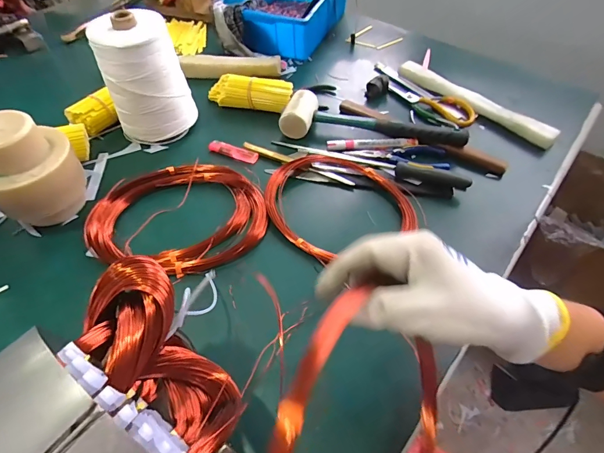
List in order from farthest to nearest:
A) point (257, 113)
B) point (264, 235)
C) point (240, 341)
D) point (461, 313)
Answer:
point (257, 113) > point (264, 235) > point (240, 341) > point (461, 313)

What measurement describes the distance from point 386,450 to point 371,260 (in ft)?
0.663

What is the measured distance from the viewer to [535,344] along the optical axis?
23.8 cm

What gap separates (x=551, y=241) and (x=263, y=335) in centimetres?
81.7

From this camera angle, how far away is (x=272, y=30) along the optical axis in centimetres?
71.4

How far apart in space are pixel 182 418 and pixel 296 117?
429 millimetres

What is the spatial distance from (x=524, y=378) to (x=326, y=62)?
0.662 meters

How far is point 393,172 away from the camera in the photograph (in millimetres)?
526

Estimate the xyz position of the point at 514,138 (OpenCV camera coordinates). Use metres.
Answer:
(0.355, -0.148, 0.599)

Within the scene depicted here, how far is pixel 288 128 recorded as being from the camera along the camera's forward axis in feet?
1.879

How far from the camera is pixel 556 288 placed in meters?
0.911

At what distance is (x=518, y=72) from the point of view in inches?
33.33

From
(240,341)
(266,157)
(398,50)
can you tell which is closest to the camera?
(240,341)

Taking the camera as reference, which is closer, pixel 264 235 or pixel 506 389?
pixel 506 389

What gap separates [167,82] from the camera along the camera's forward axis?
0.535 m

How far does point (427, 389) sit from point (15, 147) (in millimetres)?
492

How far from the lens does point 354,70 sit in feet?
2.377

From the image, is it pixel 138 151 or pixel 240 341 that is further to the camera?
pixel 138 151

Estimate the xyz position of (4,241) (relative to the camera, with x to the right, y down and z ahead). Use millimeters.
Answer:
(-379, 18, 479)

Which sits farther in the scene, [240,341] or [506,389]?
[240,341]

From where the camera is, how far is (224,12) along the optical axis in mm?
707

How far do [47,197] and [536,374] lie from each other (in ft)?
1.736

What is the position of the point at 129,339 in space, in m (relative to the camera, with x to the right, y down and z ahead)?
(-0.110, 0.072, 0.239)
